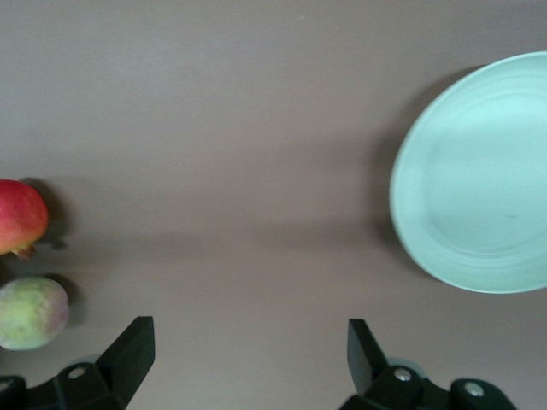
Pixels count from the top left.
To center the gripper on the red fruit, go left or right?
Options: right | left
left
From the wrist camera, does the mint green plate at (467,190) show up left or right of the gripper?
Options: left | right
right
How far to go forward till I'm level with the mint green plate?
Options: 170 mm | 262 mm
170 mm
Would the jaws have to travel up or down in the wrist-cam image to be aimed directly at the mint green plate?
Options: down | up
up
